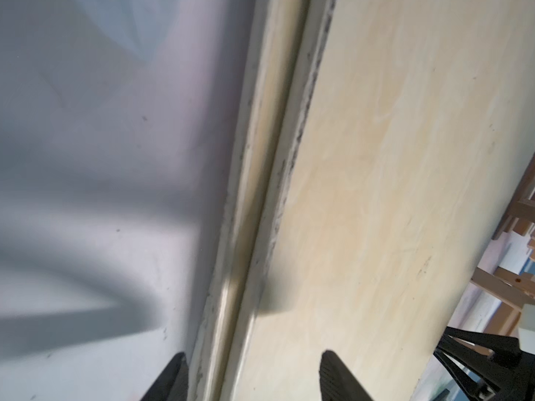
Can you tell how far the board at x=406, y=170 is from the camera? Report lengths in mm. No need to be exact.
130
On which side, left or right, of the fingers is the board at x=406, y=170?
right
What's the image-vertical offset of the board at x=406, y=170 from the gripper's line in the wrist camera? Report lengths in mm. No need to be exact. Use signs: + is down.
-49
